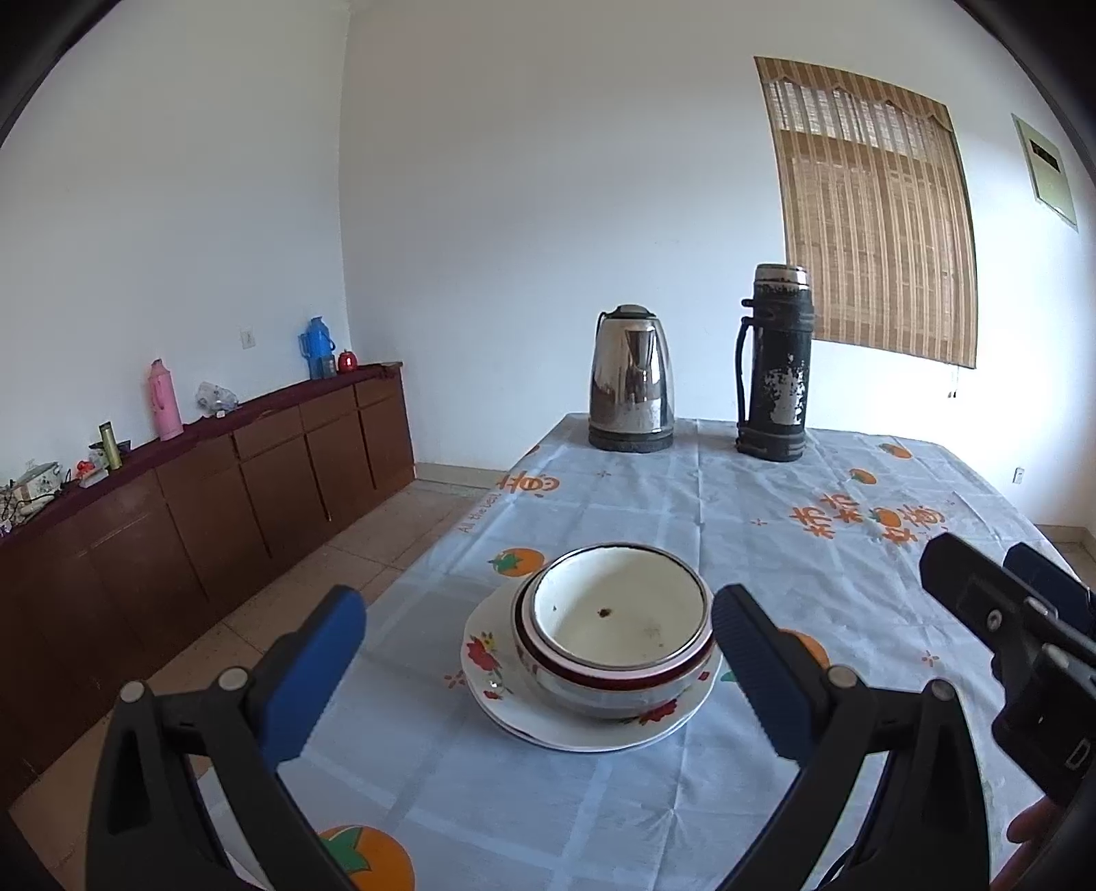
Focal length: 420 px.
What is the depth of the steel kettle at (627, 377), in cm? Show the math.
Actual span ≈ 14.6 cm
Endpoints: (590, 376), (672, 380)
Apparent span = √((672 − 590)² + (380 − 376)²) = 82 px
Depth = focal length × actual span ÷ apparent span = 420 × 14.6 ÷ 82 = 74.8 cm
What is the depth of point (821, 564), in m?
0.37
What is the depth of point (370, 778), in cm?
20.0
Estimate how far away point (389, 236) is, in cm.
215.2
